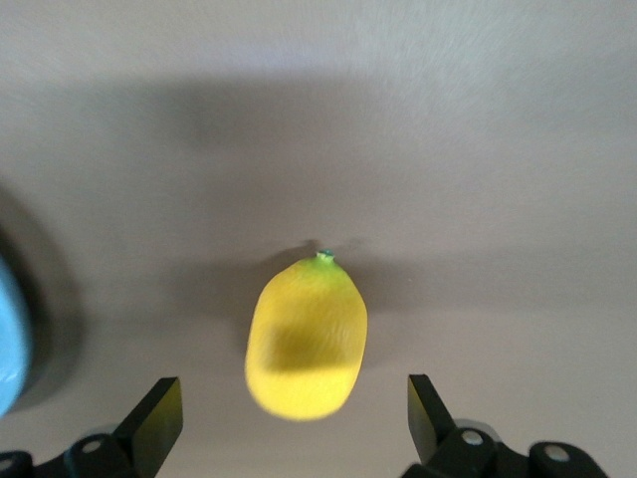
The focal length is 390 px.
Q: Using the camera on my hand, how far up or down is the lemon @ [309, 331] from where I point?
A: up 1.5 cm
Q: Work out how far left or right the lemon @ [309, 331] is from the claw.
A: right 0.5 cm
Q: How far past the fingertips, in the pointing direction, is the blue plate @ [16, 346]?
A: around 5.6 cm
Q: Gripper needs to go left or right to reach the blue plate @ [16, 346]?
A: left
